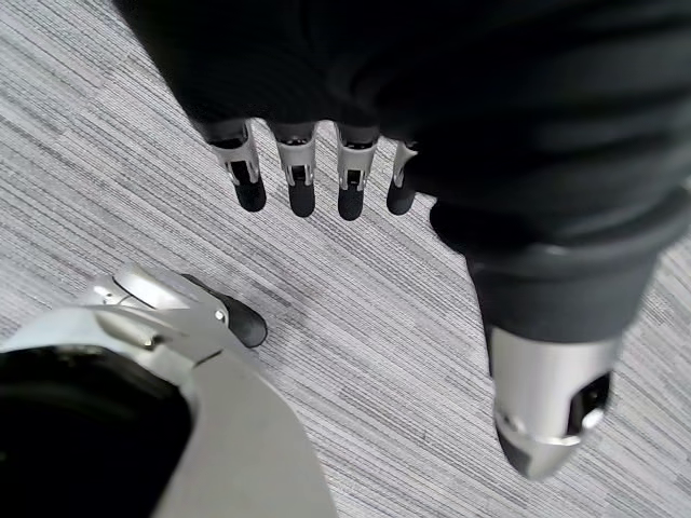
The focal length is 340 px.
[INFO] estimated depth of the point at 303,85: 77 mm
[INFO] d(the point at 540,95, the point at 496,309): 37 mm
[INFO] excess range of the point at 126,248 relative to the point at 540,95: 507 mm
[INFO] farther from viewpoint the point at 496,309 vs the point at 49,317: the point at 49,317
[INFO] the point at 38,257 z distance from camera: 522 mm
[INFO] distance camera to the point at 127,41: 529 mm
